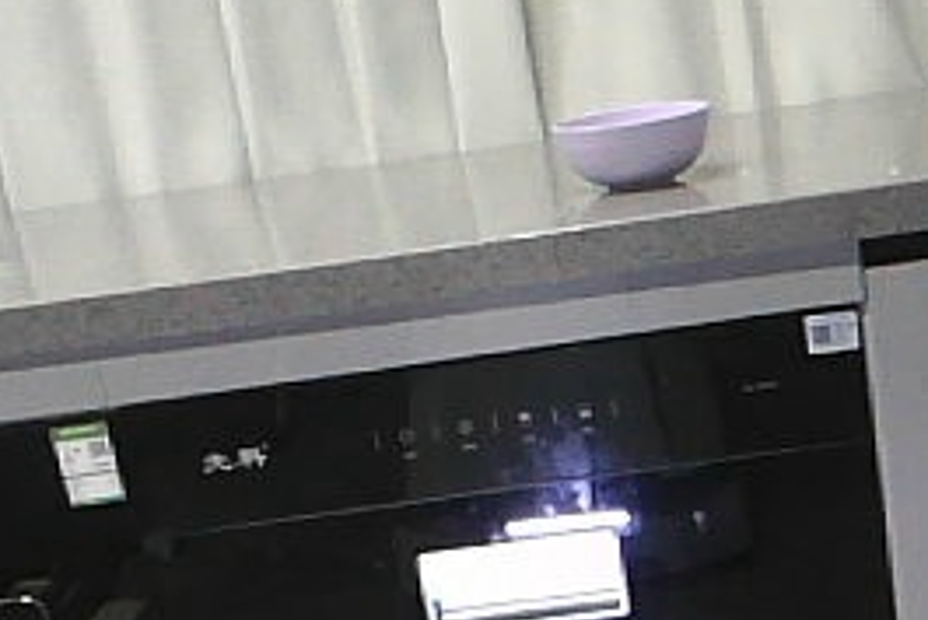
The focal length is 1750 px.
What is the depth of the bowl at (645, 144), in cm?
141.5
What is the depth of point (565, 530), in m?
1.381
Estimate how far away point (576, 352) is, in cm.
132.7
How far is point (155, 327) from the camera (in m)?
1.308
